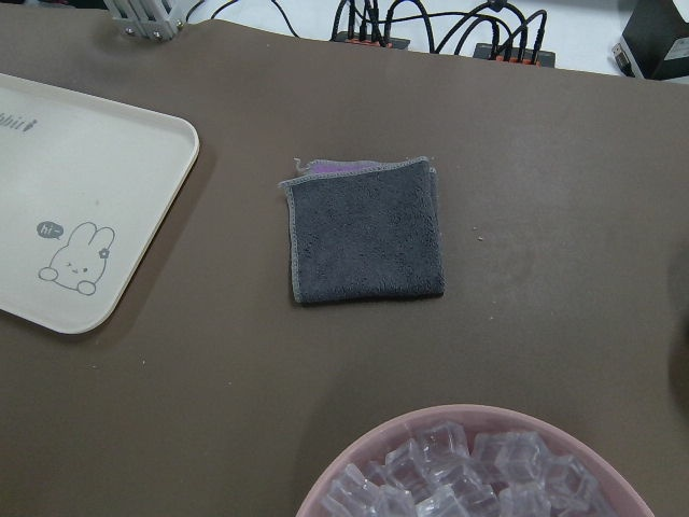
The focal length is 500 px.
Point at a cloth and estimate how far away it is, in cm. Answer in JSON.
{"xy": [364, 234], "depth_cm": 41.6}
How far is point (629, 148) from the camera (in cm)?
43.3
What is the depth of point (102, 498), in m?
0.364
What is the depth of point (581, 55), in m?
0.594
